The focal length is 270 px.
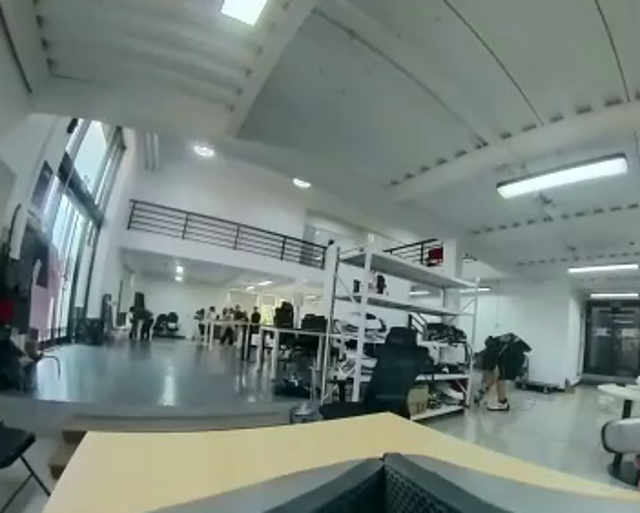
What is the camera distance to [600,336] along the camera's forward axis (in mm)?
3987

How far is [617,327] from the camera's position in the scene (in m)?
3.738

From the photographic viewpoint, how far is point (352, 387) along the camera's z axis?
7.588 feet

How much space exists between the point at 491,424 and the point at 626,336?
15.399ft

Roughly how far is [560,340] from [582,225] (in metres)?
2.735

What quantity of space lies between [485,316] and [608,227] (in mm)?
3222

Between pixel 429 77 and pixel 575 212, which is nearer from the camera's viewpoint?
pixel 429 77

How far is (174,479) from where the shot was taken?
410 millimetres

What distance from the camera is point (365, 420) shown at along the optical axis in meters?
0.844

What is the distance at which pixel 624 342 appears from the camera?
355.5 centimetres

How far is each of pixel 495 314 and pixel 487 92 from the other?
16.209ft

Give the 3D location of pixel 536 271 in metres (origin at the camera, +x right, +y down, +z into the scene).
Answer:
(4.199, 0.085, 4.418)

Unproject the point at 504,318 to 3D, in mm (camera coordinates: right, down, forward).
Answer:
(3924, 1190, 4965)

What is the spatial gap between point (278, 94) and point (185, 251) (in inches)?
127.76

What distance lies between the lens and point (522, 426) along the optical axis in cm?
233.1

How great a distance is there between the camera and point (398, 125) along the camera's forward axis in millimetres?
2340

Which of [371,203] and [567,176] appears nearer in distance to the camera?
[567,176]

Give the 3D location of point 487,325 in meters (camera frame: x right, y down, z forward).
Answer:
(3.665, 1.407, 5.188)

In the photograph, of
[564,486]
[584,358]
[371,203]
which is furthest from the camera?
[584,358]

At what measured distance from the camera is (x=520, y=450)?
5.697 feet

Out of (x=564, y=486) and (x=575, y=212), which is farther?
(x=575, y=212)

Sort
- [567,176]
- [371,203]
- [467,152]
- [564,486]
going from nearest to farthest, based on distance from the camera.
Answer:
[564,486]
[567,176]
[467,152]
[371,203]

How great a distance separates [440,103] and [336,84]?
2.603 feet
